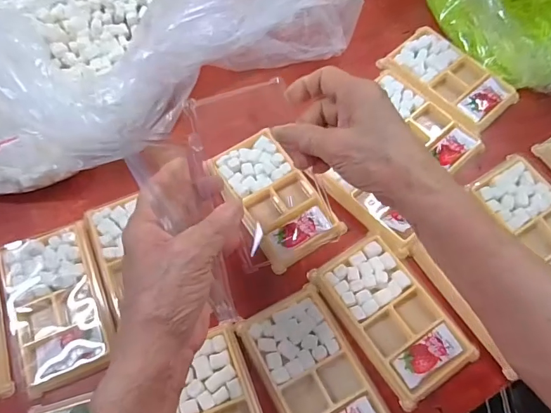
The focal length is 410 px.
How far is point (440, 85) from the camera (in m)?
0.449
